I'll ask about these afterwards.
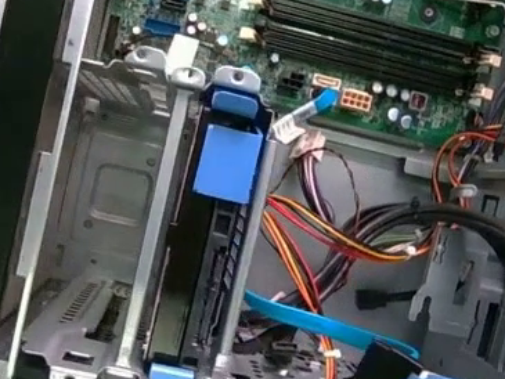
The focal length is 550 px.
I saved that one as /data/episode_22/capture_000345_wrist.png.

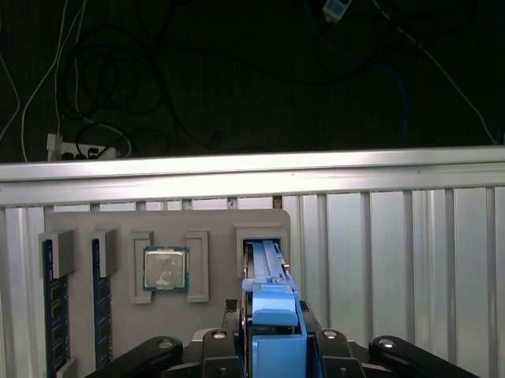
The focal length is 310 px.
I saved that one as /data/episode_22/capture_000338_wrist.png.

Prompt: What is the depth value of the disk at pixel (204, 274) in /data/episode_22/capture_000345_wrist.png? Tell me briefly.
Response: Approximately 20.8 centimetres.

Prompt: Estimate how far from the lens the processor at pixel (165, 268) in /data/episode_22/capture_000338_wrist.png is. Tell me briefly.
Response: Roughly 25.5 centimetres.

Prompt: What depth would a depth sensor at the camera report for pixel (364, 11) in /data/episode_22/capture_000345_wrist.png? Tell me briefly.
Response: Looks like 35.0 centimetres.

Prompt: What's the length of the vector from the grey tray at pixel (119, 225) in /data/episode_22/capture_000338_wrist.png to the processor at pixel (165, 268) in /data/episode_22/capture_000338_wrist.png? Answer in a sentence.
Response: They're about 5.5 centimetres apart.

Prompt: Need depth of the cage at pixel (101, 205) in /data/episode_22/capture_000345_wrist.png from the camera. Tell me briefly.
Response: About 34.8 centimetres.

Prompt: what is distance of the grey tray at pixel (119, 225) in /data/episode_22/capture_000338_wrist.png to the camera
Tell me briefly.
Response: Roughly 26.4 centimetres from the viewpoint.

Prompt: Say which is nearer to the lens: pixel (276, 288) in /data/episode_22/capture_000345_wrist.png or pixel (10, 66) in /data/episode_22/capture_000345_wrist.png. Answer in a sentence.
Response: That's pixel (10, 66) in /data/episode_22/capture_000345_wrist.png.

